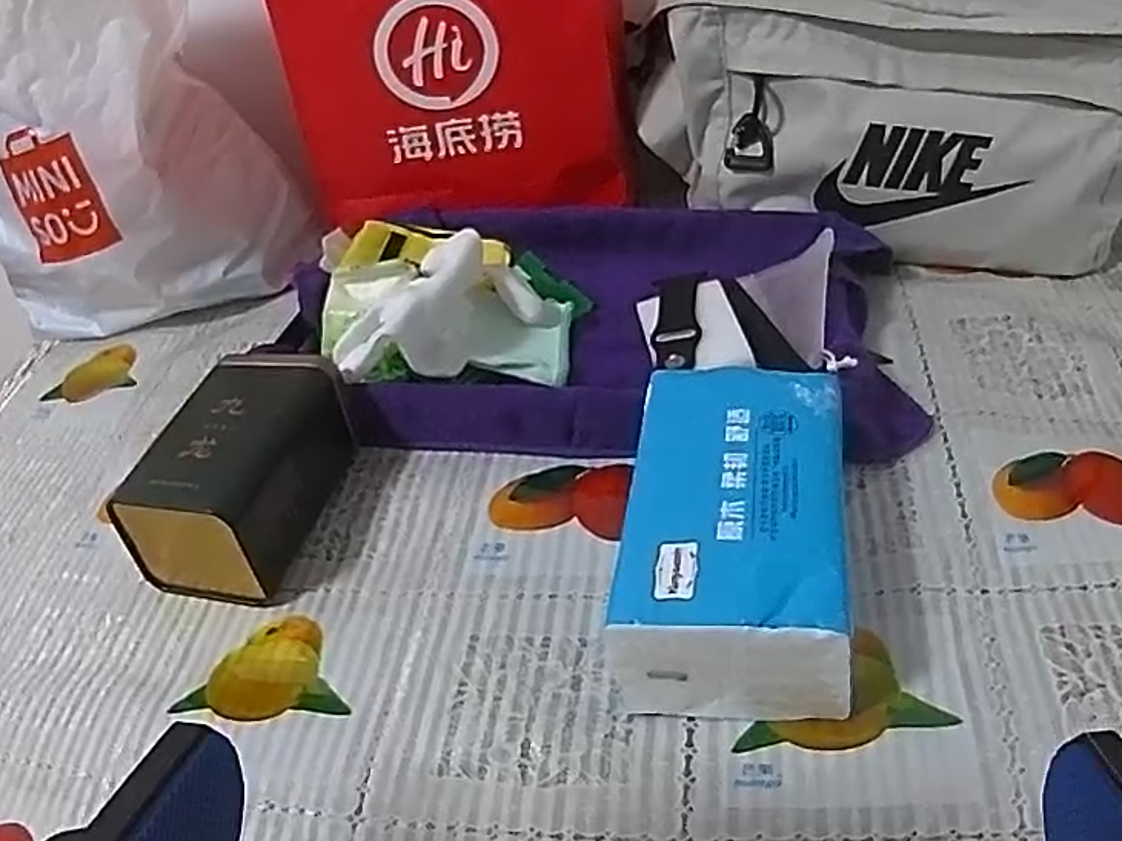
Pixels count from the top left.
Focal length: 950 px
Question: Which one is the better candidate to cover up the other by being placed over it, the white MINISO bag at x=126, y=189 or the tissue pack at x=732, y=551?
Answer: the white MINISO bag

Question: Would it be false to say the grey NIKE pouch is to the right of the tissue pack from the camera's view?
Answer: no

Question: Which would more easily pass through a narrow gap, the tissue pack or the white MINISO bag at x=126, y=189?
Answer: the tissue pack

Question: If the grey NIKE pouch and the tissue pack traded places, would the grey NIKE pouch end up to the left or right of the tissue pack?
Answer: left

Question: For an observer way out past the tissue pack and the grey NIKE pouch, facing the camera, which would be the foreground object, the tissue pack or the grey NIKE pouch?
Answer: the grey NIKE pouch

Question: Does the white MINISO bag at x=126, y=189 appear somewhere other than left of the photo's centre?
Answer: no

